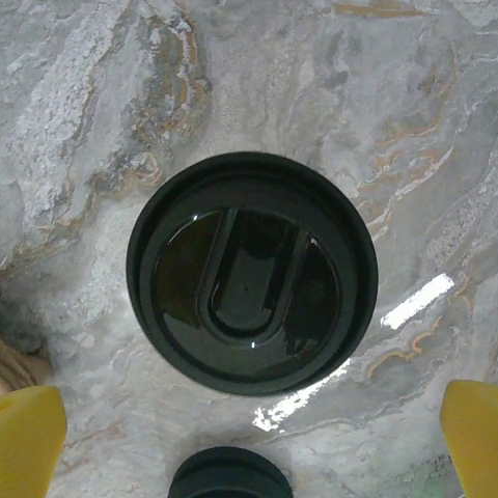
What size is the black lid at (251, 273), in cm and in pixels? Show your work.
Real size ~ 8.6 cm
Endpoints: (128, 273), (377, 273)
Size in the image = 377 - 128 = 249 px
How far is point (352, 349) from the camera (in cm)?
14.1
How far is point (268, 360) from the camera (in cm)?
13.8
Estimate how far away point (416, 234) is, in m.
0.241
